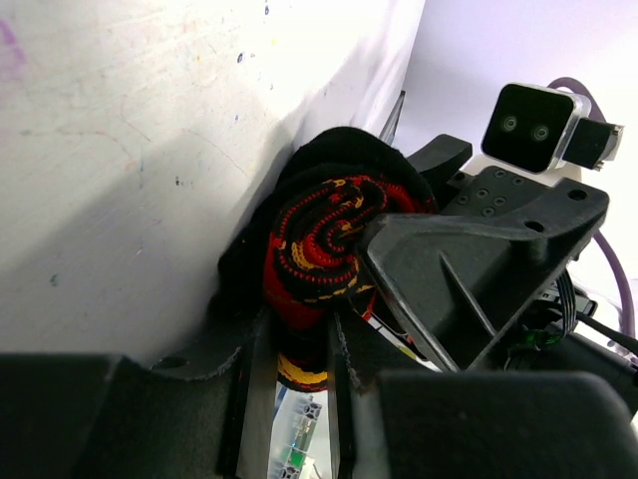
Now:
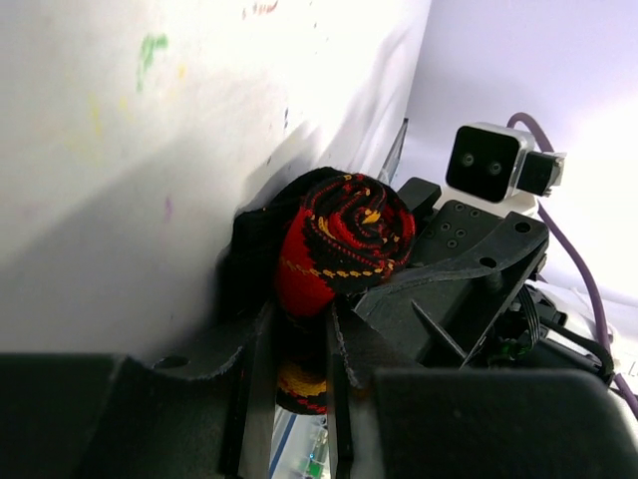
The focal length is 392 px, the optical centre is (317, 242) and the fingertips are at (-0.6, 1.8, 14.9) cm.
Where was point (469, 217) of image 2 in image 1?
[510, 184]
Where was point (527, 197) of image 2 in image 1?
[575, 170]
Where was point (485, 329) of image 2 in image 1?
[522, 306]
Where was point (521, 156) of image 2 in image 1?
[574, 121]
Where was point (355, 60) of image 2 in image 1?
out of view
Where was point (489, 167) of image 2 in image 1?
[534, 132]
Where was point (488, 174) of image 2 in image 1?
[532, 140]
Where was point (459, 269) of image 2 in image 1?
[499, 227]
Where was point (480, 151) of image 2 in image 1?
[526, 113]
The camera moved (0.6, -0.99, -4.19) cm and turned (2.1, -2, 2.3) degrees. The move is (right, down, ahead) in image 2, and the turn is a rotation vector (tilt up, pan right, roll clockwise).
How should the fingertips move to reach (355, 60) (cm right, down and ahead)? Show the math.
Same point in image 1: out of view, so can't triangulate
Depth ~ 20.1 cm
Right of the camera = (x - centre x) * depth / focal length = (355 - 317) * 20.1 / 392 = 1.9 cm
Down from the camera = (y - centre y) * depth / focal length = (60 - 242) * 20.1 / 392 = -9.3 cm
From the fingertips = (right, down, depth) - fingertips = (1.9, -9.3, 20.1) - (-0.6, 1.8, 14.9) = (2.5, -11.1, 5.2) cm
Between the fingers? no
